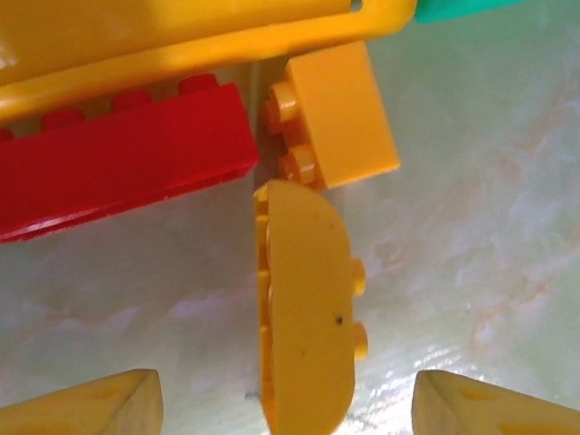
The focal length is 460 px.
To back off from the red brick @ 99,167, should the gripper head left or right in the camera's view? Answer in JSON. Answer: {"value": "right"}
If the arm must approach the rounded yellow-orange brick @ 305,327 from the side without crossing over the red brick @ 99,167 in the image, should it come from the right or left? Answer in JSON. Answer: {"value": "right"}
